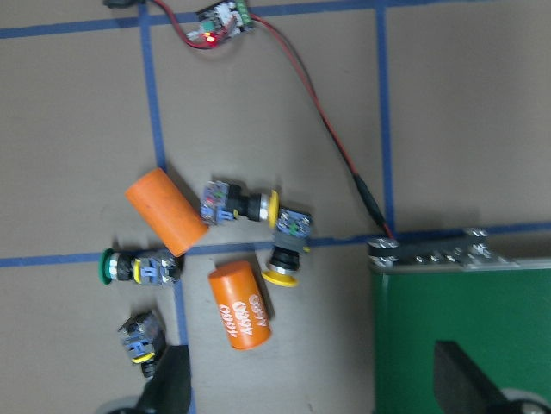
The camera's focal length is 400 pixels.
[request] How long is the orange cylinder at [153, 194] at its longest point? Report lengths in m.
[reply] 0.081
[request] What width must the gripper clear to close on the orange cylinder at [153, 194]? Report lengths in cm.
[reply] 4.3
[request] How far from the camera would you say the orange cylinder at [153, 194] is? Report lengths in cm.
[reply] 38.8
